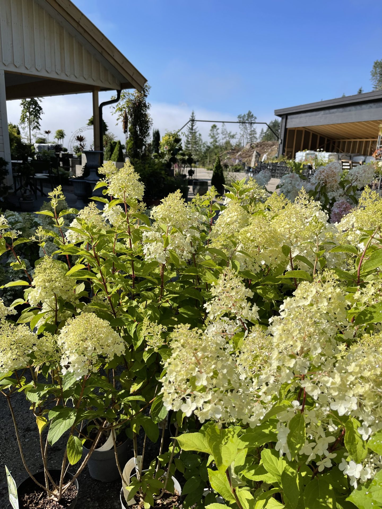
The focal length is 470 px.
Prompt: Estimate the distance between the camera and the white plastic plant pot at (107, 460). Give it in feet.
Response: 6.6

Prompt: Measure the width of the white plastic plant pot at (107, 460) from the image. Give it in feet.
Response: 0.7

